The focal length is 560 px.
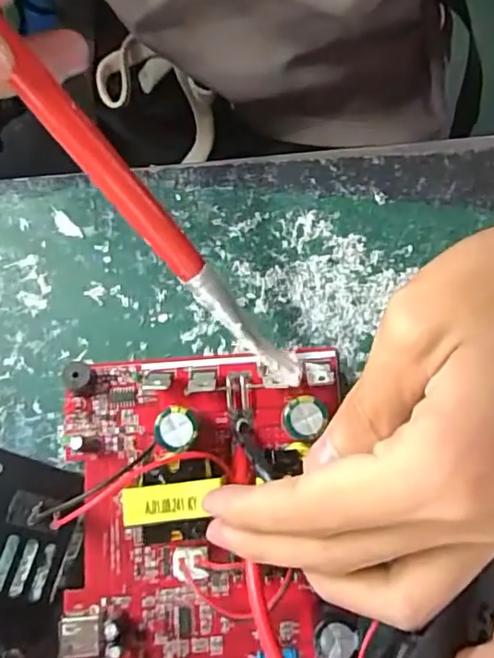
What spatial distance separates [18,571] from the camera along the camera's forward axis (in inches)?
8.62

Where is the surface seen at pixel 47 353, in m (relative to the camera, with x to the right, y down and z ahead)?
(-0.083, 0.010, 0.241)

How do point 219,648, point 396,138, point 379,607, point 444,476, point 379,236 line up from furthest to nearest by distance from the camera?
point 396,138 → point 379,236 → point 219,648 → point 379,607 → point 444,476

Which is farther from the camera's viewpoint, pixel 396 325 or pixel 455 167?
pixel 455 167

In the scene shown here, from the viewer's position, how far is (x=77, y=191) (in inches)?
9.95

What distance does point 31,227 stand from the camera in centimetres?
25.1

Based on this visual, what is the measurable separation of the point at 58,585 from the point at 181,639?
51 mm

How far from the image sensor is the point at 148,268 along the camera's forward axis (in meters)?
0.244

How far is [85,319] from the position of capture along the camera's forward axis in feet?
0.795

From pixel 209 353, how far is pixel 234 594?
0.302 feet

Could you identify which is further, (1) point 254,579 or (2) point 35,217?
(2) point 35,217

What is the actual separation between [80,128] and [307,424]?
12.1 centimetres

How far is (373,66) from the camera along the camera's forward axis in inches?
16.17

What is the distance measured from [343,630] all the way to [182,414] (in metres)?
0.090

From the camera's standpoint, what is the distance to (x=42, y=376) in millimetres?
239

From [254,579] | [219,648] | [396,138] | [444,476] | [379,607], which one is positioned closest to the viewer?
[444,476]

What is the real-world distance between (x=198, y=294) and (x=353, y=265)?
0.082 m

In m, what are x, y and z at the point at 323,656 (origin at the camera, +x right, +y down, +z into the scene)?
(0.026, 0.108, 0.189)

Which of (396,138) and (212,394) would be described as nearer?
(212,394)

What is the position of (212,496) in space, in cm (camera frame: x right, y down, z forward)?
(-1.0, 5.3, 18.0)

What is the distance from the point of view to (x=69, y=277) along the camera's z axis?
0.246 metres

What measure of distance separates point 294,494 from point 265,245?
121 mm

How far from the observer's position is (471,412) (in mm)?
127
